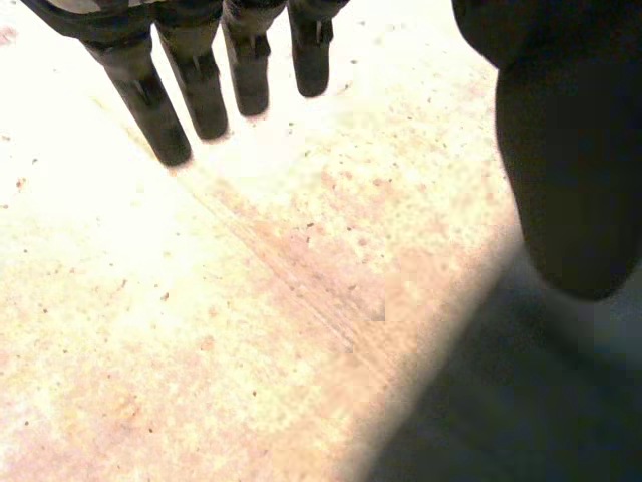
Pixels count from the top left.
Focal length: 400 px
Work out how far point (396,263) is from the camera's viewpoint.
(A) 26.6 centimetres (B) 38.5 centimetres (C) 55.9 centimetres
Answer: (C)
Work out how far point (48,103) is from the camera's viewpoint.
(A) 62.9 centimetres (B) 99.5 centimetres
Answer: (A)
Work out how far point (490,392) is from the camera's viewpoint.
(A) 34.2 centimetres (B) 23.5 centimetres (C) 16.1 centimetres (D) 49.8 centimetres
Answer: (D)
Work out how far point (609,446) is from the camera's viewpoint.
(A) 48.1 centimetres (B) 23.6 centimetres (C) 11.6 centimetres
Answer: (A)
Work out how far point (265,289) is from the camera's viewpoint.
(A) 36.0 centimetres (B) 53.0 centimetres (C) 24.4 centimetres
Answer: (B)
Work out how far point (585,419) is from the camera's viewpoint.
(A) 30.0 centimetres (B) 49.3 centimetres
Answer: (B)
